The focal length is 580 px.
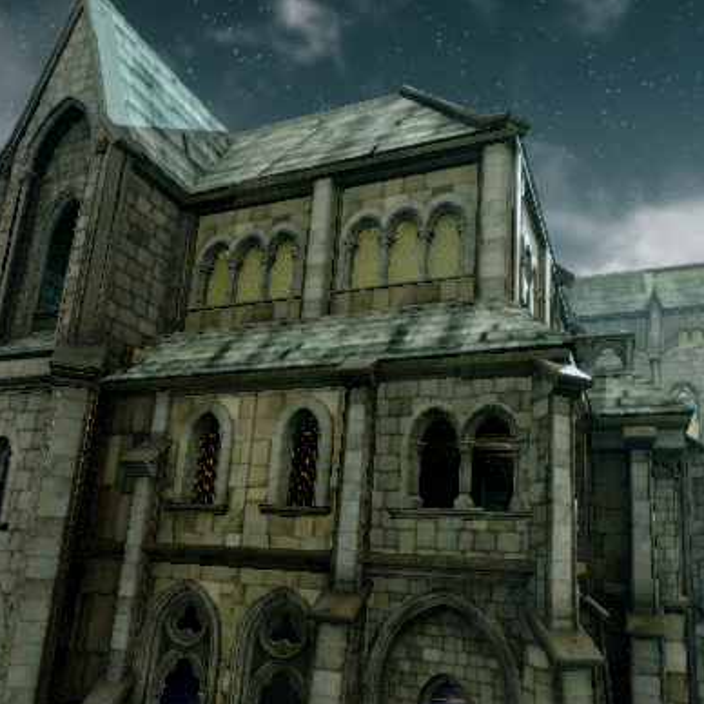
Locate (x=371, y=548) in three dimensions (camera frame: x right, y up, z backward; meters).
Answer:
(0.35, -3.49, -9.91)

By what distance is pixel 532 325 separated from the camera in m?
10.2

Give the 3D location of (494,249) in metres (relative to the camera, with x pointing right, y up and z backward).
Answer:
(2.99, 2.07, -12.14)

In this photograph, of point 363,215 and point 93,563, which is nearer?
point 93,563

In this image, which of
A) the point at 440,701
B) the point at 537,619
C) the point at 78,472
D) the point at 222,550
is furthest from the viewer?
the point at 440,701

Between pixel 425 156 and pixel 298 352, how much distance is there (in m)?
5.38

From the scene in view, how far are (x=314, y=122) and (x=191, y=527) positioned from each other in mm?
14657

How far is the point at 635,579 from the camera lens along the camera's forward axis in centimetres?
1170

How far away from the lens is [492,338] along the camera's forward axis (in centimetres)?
1027

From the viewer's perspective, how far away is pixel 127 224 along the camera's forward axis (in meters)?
15.2

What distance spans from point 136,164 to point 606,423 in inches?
510

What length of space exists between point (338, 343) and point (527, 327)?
387 centimetres

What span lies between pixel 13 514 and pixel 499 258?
37.9 ft

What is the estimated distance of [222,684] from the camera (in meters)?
10.3

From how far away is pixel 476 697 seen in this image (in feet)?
28.0

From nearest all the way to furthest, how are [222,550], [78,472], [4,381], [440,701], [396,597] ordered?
[396,597]
[222,550]
[78,472]
[4,381]
[440,701]

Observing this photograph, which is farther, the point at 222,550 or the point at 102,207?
the point at 102,207

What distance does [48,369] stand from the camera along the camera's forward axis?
1336 centimetres

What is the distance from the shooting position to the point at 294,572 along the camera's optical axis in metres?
10.4

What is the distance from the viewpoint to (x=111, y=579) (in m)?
12.3

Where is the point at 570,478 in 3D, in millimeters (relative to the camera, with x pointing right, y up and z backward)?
(3511, -2015, -8778)

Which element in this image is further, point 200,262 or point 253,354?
point 200,262

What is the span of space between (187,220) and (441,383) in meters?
9.50
